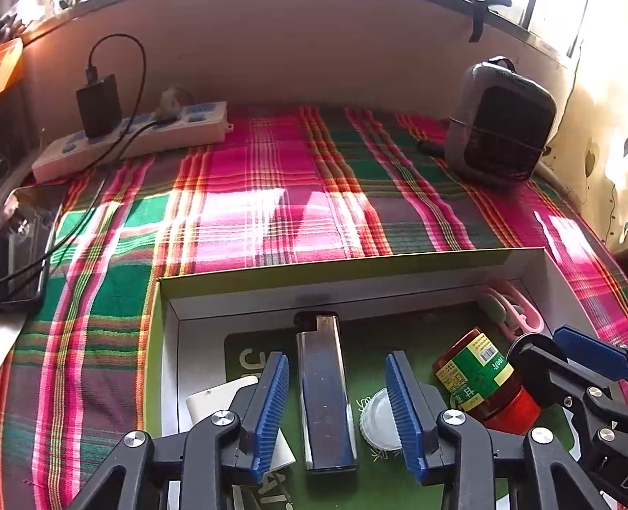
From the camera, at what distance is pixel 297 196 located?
0.780 feet

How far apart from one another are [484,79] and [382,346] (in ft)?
0.88

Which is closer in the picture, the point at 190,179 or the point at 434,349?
the point at 434,349

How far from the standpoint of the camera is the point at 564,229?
0.27 metres

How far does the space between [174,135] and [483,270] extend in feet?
1.01

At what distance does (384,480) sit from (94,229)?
0.850ft

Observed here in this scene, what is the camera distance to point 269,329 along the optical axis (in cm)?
15.3

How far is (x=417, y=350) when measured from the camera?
151mm

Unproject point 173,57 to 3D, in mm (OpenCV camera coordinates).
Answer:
(-196, -275, 320)

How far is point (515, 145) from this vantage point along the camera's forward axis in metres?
0.26

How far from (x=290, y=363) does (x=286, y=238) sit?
89 mm

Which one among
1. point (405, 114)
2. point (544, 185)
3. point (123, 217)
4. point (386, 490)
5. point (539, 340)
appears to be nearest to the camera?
point (386, 490)

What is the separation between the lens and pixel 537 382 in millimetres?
116

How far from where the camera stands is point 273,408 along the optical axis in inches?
3.47

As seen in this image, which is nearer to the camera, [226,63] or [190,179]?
[190,179]

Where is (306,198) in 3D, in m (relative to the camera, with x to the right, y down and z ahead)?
(-0.006, -0.045, 0.236)

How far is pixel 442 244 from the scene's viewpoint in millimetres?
215

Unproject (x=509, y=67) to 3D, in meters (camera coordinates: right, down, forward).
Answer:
(0.220, -0.228, 0.248)

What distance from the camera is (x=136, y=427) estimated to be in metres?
0.11

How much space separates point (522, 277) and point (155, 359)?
24.0 centimetres

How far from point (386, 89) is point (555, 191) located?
297 mm

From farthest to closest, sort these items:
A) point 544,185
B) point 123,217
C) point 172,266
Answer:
point 544,185 → point 123,217 → point 172,266
